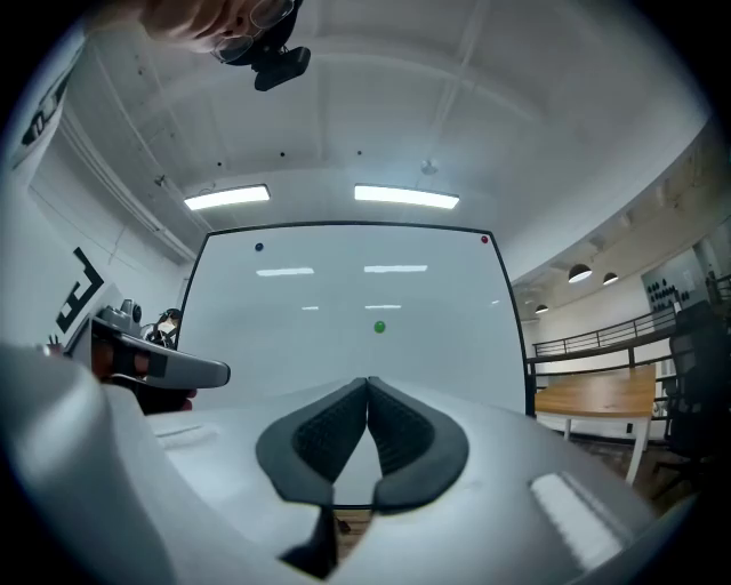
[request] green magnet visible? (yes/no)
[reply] yes
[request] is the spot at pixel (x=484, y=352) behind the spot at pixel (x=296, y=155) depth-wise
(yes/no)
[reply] no
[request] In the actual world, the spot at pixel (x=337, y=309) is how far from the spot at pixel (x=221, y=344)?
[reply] 16.1 inches
